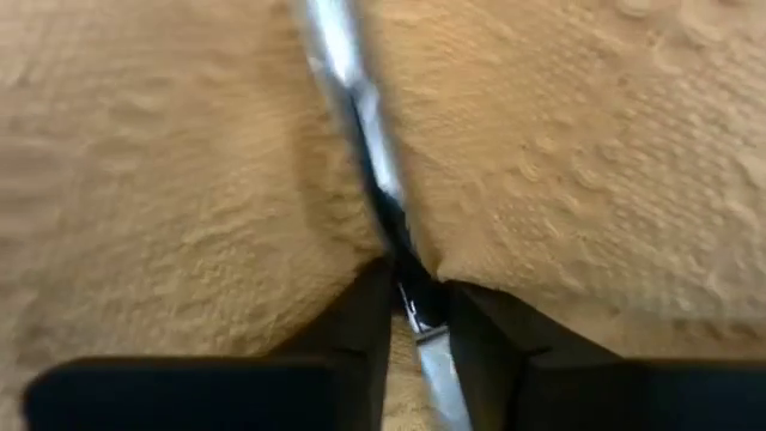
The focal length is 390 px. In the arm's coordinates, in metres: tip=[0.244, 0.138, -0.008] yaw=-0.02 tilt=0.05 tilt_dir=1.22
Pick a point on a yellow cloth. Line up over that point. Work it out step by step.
Yellow cloth: at (578, 107)
Where the gripper would land: (418, 279)
Offset right in the image: about 0.033 m
Offset up in the image: about 0.048 m
Image right, in the arm's axes = (cos(yaw), sin(yaw)) = (cos(-0.02), sin(-0.02)) = (1.000, -0.020)
Image up, in the arm's axes = (-sin(yaw), cos(yaw)) = (0.020, 1.000)
Move = offset right * image right + offset up * image up = 0.033 * (1.000, -0.020) + 0.048 * (0.020, 1.000) = (0.034, 0.047) m
New position = tip + move = (0.244, 0.138) + (0.034, 0.047) = (0.278, 0.185) m
Distance to move = sqrt(0.034^2 + 0.047^2) = 0.058 m
Already lined up (within 0.02 m)? 0.058 >= 0.02, so no
